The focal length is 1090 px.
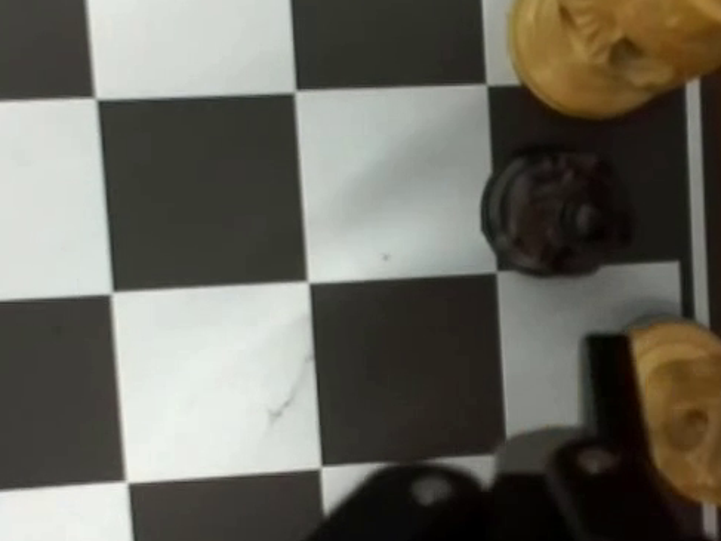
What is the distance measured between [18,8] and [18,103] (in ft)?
0.06

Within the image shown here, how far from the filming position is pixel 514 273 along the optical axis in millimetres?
231

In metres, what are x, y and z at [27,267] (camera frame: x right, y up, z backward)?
(-0.066, 0.000, -0.236)

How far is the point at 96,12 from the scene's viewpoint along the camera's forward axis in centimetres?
23.2

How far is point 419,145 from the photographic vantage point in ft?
0.76

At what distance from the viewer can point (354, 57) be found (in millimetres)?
230

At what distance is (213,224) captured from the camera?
0.23 metres

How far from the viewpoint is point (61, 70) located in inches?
9.18

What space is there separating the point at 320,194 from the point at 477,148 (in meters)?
0.03

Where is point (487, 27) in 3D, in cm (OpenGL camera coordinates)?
(2.7, 5.1, -22.9)

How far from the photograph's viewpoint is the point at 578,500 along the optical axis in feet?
0.38

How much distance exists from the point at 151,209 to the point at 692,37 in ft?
0.43

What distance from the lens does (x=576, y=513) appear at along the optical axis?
111 mm

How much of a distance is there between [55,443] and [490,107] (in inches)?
4.50

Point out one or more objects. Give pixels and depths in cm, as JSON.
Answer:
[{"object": "reddish-framed checkered chessboard", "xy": [200, 194], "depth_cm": 23.3}]
